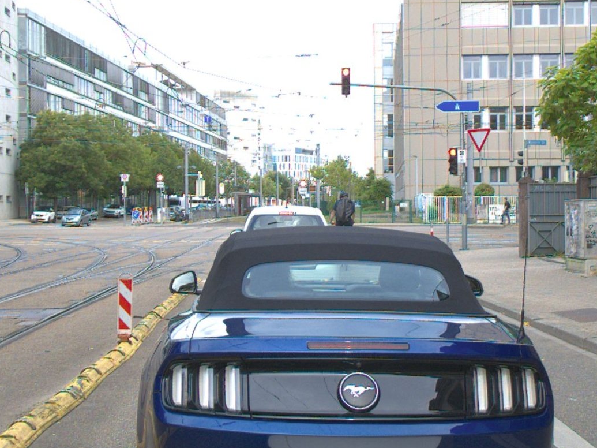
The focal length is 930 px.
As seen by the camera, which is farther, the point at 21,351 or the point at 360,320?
the point at 21,351

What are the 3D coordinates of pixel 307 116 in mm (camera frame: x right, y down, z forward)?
(396, -4621, 41948)

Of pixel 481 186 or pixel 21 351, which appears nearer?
pixel 21 351

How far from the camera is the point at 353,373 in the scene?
3561 millimetres

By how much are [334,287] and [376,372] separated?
284cm

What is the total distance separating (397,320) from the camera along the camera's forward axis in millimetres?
3975

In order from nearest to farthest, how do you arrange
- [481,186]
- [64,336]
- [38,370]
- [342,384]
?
[342,384]
[38,370]
[64,336]
[481,186]

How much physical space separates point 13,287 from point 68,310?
4270mm

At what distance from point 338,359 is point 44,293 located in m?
13.6

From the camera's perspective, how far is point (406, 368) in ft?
11.6

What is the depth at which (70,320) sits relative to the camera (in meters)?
12.5

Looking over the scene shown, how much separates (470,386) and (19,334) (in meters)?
8.72

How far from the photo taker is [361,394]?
3551 millimetres

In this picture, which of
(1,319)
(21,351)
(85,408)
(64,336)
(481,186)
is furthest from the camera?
(481,186)

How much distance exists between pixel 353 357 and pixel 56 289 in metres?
14.3

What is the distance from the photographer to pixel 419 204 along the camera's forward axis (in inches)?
3133

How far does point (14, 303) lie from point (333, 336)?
12.1 metres

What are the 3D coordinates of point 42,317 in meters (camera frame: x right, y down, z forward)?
(-3.48, 1.22, 12.78)

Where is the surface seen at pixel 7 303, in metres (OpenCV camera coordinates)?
(-4.60, 1.19, 14.87)

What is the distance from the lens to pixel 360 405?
3551 millimetres

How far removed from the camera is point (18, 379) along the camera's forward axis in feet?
27.1

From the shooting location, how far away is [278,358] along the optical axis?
3.55m
